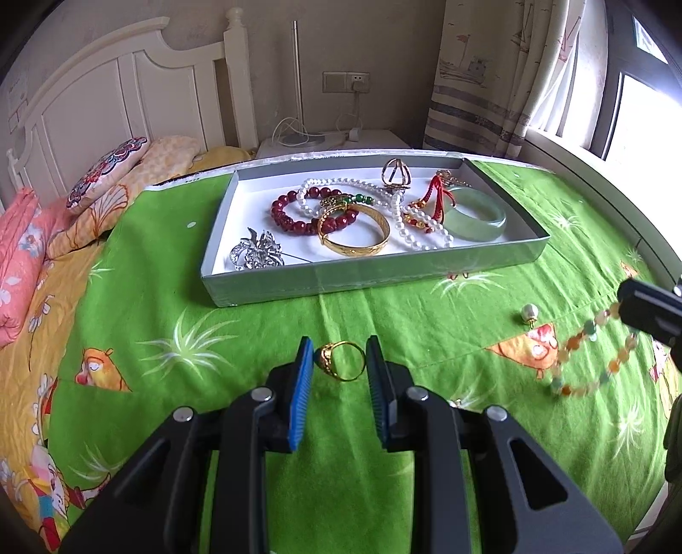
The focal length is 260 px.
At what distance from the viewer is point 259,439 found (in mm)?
62

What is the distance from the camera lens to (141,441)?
0.101m

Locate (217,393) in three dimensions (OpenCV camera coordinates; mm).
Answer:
(-71, 66, 130)

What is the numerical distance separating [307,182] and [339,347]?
0.177 metres

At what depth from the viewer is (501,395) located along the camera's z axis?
127mm

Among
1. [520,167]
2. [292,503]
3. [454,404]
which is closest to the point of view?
[292,503]

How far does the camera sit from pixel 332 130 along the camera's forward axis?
909 millimetres

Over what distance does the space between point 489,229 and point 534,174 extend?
0.325 metres

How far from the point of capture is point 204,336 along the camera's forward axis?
0.156m

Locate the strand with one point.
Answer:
(588,353)

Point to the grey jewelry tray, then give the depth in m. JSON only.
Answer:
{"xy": [362, 277], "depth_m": 0.173}

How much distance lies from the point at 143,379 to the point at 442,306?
0.699ft

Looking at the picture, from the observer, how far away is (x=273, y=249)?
0.184 m

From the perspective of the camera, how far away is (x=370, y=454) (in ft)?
0.364

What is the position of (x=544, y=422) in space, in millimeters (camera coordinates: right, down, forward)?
(129, 89, 109)

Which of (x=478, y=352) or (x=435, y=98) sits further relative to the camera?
(x=435, y=98)

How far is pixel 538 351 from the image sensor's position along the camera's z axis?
0.144 m

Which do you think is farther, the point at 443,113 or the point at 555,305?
the point at 443,113

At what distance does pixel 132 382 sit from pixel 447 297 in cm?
23.1

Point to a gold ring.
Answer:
(341, 362)
